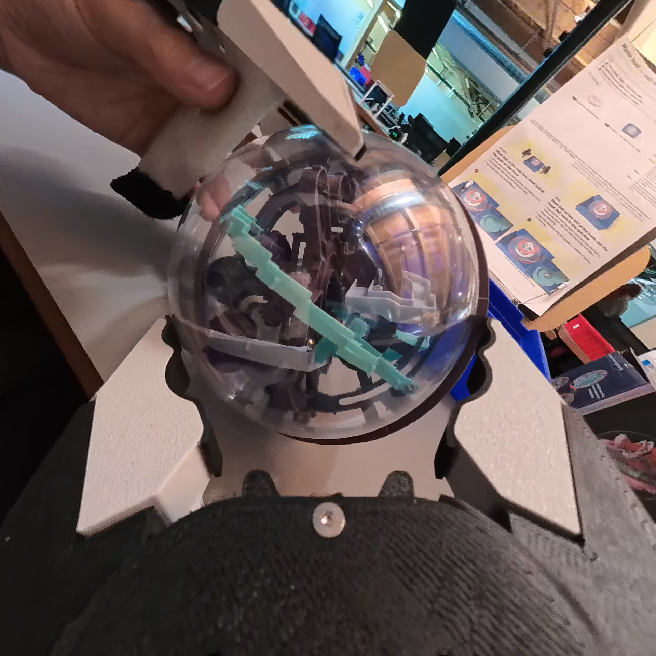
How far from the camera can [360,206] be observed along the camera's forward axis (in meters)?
0.10

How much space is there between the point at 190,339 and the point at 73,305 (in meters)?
0.09

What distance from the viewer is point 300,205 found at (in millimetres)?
101

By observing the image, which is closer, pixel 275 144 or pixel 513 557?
pixel 513 557

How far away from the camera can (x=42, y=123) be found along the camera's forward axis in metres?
0.21

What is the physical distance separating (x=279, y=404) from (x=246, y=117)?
4.37 inches

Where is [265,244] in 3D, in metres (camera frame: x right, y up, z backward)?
(-0.023, 0.030, -0.100)

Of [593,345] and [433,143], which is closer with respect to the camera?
[593,345]

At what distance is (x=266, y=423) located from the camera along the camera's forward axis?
119mm

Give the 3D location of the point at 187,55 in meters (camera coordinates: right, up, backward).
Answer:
(-0.050, 0.097, -0.098)

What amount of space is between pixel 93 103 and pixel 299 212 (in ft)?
0.43

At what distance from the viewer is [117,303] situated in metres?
0.16

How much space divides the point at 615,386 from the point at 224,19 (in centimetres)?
55.9

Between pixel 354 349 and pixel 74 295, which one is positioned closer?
pixel 354 349

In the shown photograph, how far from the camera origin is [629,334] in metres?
2.14

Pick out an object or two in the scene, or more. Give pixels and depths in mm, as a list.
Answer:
- instruction sheet [568, 213]: 472 mm
- bin [511, 319]: 468 mm
- small steel ball [311, 342]: 101 mm

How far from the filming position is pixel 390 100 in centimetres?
173.1

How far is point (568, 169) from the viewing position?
0.48m
